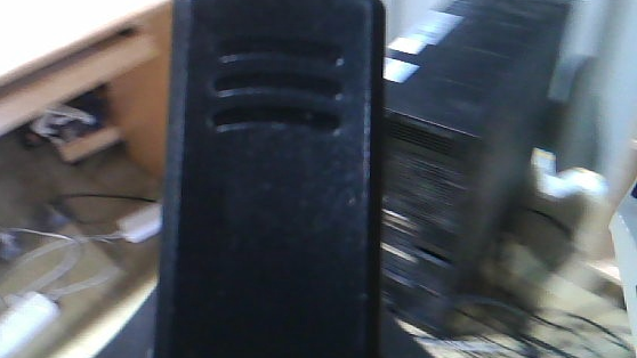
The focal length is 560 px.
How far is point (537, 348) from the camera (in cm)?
123.6
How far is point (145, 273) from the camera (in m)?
1.534
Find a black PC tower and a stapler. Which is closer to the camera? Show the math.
Black PC tower: pixel (466, 152), depth: about 92.7 cm
Stapler: pixel (272, 244), depth: about 8.3 cm
Depths: 8.3 < 92.7
Closer: stapler
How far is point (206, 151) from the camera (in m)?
0.083
